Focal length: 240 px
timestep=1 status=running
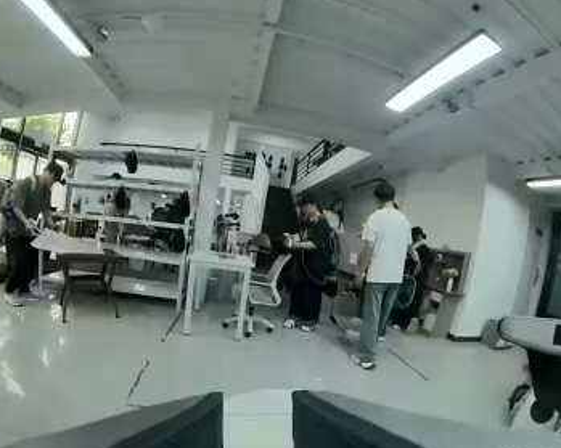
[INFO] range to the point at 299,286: 2.63 metres
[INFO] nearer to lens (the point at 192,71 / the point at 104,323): the point at 104,323
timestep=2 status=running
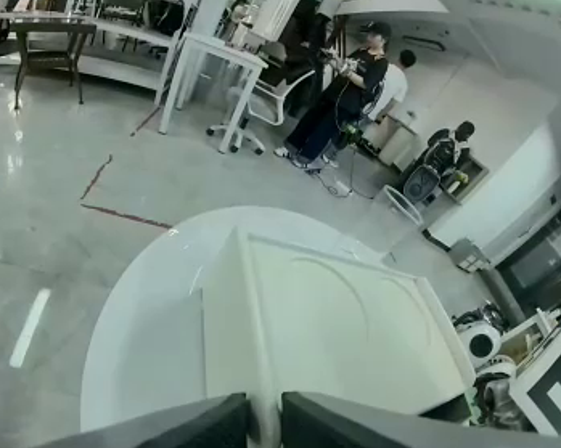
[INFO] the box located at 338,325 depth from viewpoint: 0.15 metres
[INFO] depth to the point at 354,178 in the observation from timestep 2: 3.22 metres
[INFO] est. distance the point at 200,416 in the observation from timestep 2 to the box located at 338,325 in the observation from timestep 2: 0.11 metres
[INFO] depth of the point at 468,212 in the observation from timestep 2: 3.17 metres
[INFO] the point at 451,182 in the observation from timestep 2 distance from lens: 3.06 metres
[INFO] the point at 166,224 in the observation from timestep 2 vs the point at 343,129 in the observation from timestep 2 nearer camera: the point at 166,224 in the observation from timestep 2
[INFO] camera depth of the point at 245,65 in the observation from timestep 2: 1.58 metres
